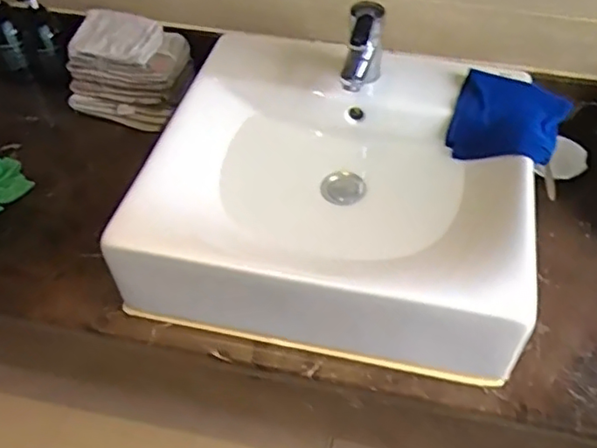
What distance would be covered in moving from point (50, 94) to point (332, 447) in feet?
2.88

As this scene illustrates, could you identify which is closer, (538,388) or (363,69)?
(538,388)

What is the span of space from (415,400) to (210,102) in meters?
0.46

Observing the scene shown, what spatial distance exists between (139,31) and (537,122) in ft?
1.94

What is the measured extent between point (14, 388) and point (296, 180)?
99.4cm

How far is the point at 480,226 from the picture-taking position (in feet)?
2.27

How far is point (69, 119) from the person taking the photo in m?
0.96

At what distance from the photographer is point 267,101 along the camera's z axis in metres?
0.82

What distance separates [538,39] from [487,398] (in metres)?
0.55

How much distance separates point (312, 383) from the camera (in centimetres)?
68.8

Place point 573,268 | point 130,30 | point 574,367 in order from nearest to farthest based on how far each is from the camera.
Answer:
point 574,367 → point 573,268 → point 130,30

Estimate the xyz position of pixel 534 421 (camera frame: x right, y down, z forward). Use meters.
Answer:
(0.257, 0.214, 0.645)

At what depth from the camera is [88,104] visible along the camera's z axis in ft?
3.12

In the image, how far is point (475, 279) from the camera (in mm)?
634

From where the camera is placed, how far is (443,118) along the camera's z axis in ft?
2.65

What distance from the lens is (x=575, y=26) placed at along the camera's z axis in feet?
2.82

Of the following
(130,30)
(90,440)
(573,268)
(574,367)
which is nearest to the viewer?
(574,367)

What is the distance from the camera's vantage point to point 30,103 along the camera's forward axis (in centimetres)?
105.6

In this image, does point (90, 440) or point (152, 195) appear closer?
point (152, 195)

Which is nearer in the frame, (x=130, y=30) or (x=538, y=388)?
(x=538, y=388)

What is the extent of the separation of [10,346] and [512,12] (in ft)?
2.86

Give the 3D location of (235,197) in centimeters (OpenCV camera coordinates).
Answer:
(-7.9, -3.3, 75.4)

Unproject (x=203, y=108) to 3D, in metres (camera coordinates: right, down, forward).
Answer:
(-0.126, -0.153, 0.799)
